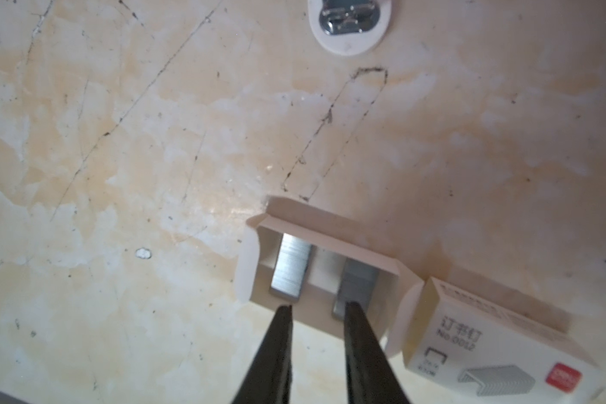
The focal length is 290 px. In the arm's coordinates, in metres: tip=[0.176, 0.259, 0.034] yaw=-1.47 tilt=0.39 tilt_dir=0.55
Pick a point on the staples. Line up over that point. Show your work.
Staples: at (293, 265)
Going straight down, the gripper lands at: (323, 285)
Offset right in the picture ~ -0.011 m
Offset up in the picture ~ 0.009 m
Picture right, in the arm's axes = (cos(yaw), sin(yaw)) = (cos(-1.47), sin(-1.47)) = (0.101, -0.995)
Picture up, in the arm's axes = (-sin(yaw), cos(yaw)) = (0.995, 0.101)
Move = offset right * picture right + offset up * picture up = -0.011 * (0.101, -0.995) + 0.009 * (0.995, 0.101) = (0.008, 0.012) m
Goal = tip + move = (0.176, 0.259) + (0.008, 0.012) = (0.184, 0.271) m
Distance to move = sqrt(0.008**2 + 0.012**2) = 0.014 m
Lined up to begin with (within 0.02 m)? 0.014 < 0.02, so yes
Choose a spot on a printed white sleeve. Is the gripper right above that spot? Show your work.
Printed white sleeve: at (496, 350)
Going straight down, the gripper lands at: (323, 285)
Offset right in the picture ~ 0.060 m
Offset up in the picture ~ -0.010 m
Picture right, in the arm's axes = (cos(yaw), sin(yaw)) = (cos(-1.47), sin(-1.47)) = (0.101, -0.995)
Picture up, in the arm's axes = (-sin(yaw), cos(yaw)) = (0.995, 0.101)
Move = offset right * picture right + offset up * picture up = 0.060 * (0.101, -0.995) + (-0.010) * (0.995, 0.101) = (-0.004, -0.061) m
Goal = tip + move = (0.176, 0.259) + (-0.004, -0.061) = (0.172, 0.198) m
Distance to move = sqrt((-0.004)**2 + (-0.061)**2) = 0.061 m
Lined up (within 0.02 m)? 0.061 >= 0.02, so no
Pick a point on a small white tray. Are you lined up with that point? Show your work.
Small white tray: at (326, 220)
Going straight down, the gripper lands at: (323, 285)
Offset right in the picture ~ 0.002 m
Offset up in the picture ~ 0.025 m
Picture right, in the arm's axes = (cos(yaw), sin(yaw)) = (cos(-1.47), sin(-1.47)) = (0.101, -0.995)
Picture up, in the arm's axes = (-sin(yaw), cos(yaw)) = (0.995, 0.101)
Move = offset right * picture right + offset up * picture up = 0.002 * (0.101, -0.995) + 0.025 * (0.995, 0.101) = (0.025, 0.001) m
Goal = tip + move = (0.176, 0.259) + (0.025, 0.001) = (0.201, 0.260) m
Distance to move = sqrt(0.025**2 + 0.001**2) = 0.025 m
Lined up (within 0.02 m)? 0.025 >= 0.02, so no
